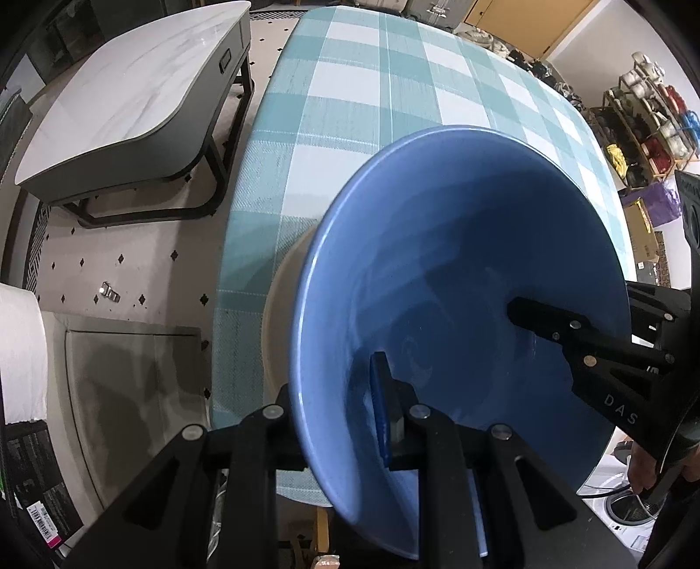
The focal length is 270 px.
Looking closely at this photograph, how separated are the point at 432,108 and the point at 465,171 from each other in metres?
0.227

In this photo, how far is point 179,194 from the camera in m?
0.609

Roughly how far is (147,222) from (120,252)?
0.398ft

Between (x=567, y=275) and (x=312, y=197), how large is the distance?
0.188 meters

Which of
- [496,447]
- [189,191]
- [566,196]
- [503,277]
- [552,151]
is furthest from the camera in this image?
[189,191]

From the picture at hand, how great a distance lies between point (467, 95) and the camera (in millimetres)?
267

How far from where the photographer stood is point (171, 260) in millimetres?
584

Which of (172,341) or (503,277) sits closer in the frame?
(503,277)

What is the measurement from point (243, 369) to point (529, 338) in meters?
0.193

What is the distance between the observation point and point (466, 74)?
11.02 inches

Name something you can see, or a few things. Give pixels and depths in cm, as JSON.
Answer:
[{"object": "cream plate", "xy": [280, 315], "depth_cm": 14.6}, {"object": "blue bowl", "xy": [460, 272], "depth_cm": 14.1}, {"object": "woven cloth", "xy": [363, 110], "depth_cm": 22.9}, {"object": "floor", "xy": [145, 258], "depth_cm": 56.9}]

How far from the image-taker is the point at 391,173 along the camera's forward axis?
7.9 cm

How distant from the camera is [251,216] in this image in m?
0.193

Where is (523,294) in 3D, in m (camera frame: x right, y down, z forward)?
(0.106, 0.002, 0.138)

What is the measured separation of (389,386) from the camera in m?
0.093

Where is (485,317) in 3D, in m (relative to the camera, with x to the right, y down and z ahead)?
(0.083, 0.015, 0.146)

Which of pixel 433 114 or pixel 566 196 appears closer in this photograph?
pixel 566 196

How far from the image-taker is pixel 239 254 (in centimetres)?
18.7
